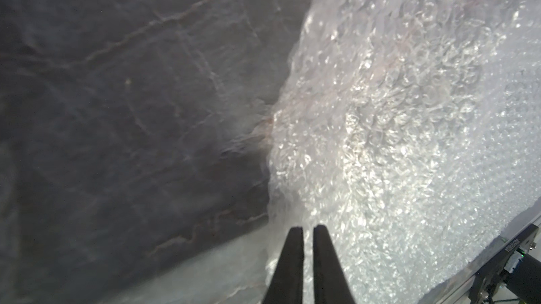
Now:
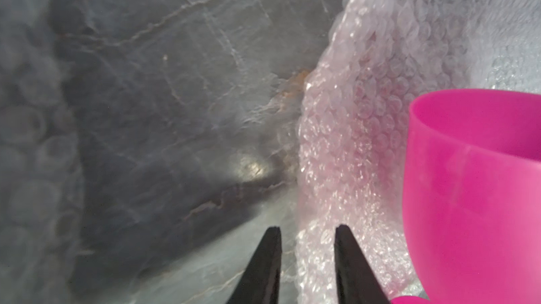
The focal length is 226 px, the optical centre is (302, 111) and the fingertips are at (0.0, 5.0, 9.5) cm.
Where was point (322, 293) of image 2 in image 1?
out of view
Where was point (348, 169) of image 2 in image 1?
[333, 199]
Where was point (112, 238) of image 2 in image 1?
[61, 278]
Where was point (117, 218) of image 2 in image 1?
[67, 258]
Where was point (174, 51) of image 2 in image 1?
[139, 74]
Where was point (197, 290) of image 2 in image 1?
out of view
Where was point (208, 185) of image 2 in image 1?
[178, 219]
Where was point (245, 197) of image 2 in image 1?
[221, 231]
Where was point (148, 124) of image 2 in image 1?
[105, 157]
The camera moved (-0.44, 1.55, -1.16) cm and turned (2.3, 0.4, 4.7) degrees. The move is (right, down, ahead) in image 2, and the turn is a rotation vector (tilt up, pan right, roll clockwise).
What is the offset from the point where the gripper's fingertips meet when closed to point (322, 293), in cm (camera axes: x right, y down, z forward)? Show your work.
Same point in image 1: out of view, so can't triangulate
Depth by eye ~ 14.3 cm
Right of the camera ~ 1.2 cm
Down from the camera ~ 10.8 cm
From the fingertips = (right, down, depth) - fingertips = (1.2, 10.8, 14.3) - (0.0, 5.0, 9.5) = (1.2, 5.8, 4.8) cm
Is that point where the fingertips would close? no
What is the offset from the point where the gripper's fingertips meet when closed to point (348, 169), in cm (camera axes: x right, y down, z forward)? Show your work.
Same point in image 1: (333, 199)
Lens distortion: small
With the camera's turn undone = (333, 199) rotated by (-2.3, -0.4, -4.7) degrees = (339, 207)
Disparity in y = 207 - 169 = 38 px
Pixels from centre = 207 - 111 = 96 px
Depth = (focal length * move down - pixels from centre * move ahead) / disparity = (226 * 1.55 - 96 * (-1.16)) / 38 = (350.3 - (-111.36)) / 38 = 461.66 / 38 = 12.1 cm
Right of the camera ~ 2.4 cm
Down from the camera ~ 2.9 cm
From the fingertips = (right, down, depth) - fingertips = (2.4, 2.9, 12.1) - (0.0, 5.0, 9.5) = (2.4, -2.1, 2.6) cm
Is that point where the fingertips would close? no
